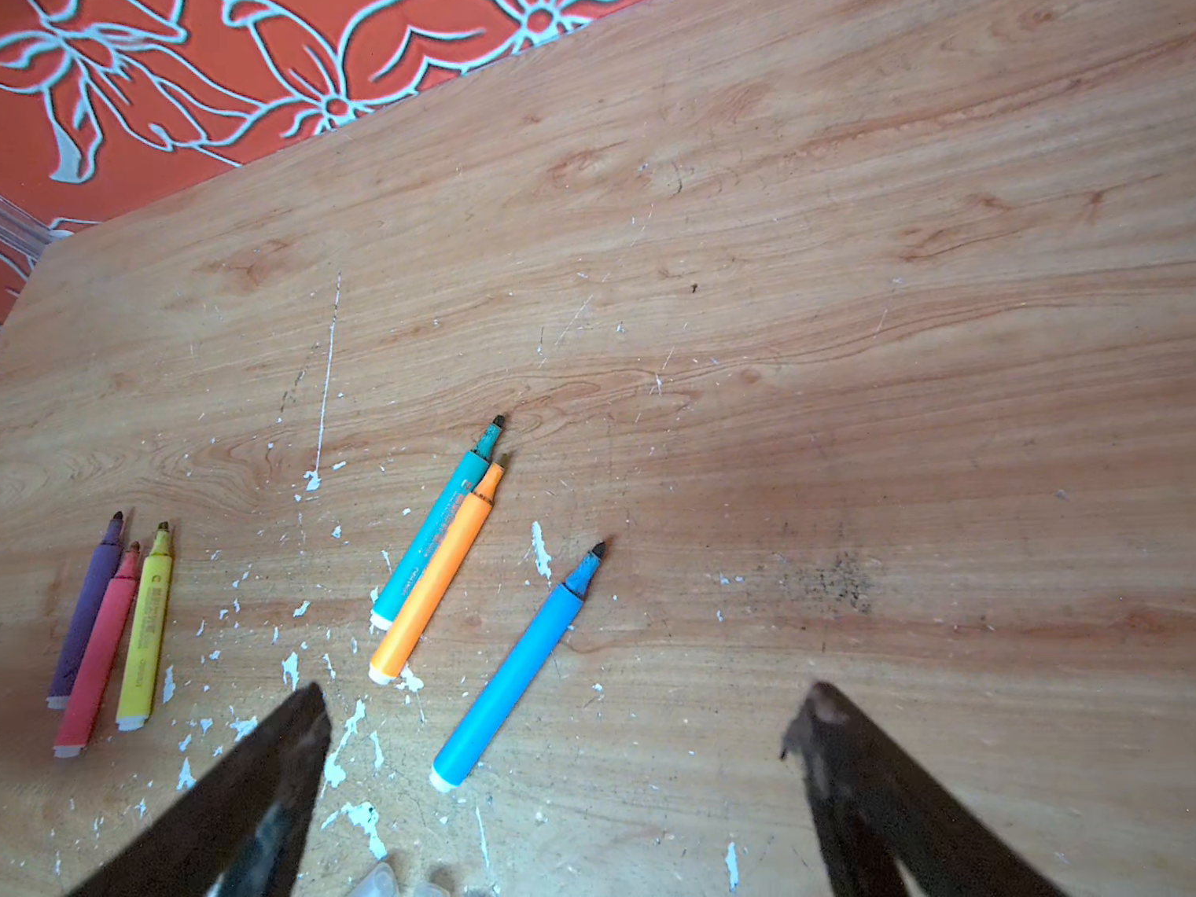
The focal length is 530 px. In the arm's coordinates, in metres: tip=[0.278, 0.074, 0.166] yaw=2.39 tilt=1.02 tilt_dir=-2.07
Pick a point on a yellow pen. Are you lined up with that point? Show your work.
Yellow pen: at (149, 623)
Where the gripper would land if lowered straight down: (698, 715)
Error right in the image ≈ -0.340 m
Error up in the image ≈ 0.053 m
Image right, in the arm's axes = (cos(yaw), sin(yaw)) = (cos(2.39), sin(2.39)) = (-0.731, 0.683)
Image up, in the arm's axes = (-sin(yaw), cos(yaw)) = (-0.683, -0.731)
Move = error right · image right + error up · image up = -0.340 · (-0.731, 0.683) + 0.053 · (-0.683, -0.731) = (0.212, -0.271) m
Target = tip + move = (0.278, 0.074) + (0.212, -0.271) = (0.490, -0.197) m
Distance to move = √(0.212² + (-0.271)²) = 0.344 m
Lined up (within 0.02 m)? 0.344 ≥ 0.02, so no
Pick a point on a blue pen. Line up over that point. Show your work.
Blue pen: at (510, 682)
Where the gripper would land if lowered straight down: (698, 715)
Error right in the image ≈ -0.079 m
Error up in the image ≈ 0.013 m
Image right, in the arm's axes = (cos(yaw), sin(yaw)) = (cos(2.39), sin(2.39)) = (-0.731, 0.683)
Image up, in the arm's axes = (-sin(yaw), cos(yaw)) = (-0.683, -0.731)
Move = error right · image right + error up · image up = -0.079 · (-0.731, 0.683) + 0.013 · (-0.683, -0.731) = (0.049, -0.063) m
Target = tip + move = (0.278, 0.074) + (0.049, -0.063) = (0.327, 0.011) m
Distance to move = √(0.049² + (-0.063)²) = 0.080 m
Lined up to begin with (within 0.02 m)? 0.080 ≥ 0.02, so no
